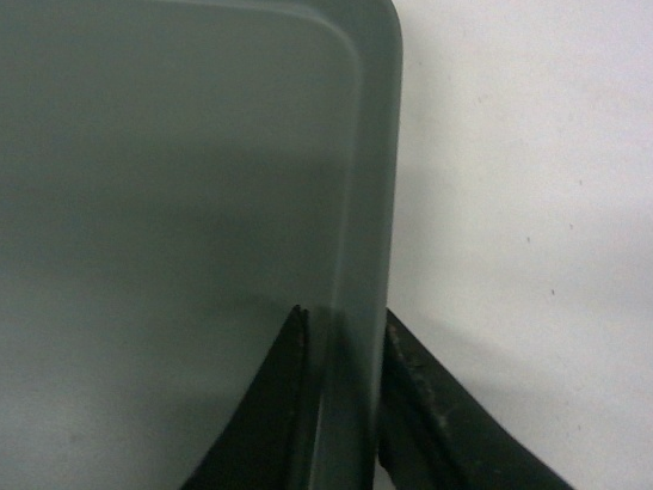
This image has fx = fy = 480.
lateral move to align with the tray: left by 0.05 metres
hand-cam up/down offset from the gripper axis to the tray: up by 0.03 metres
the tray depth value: 0.12 metres
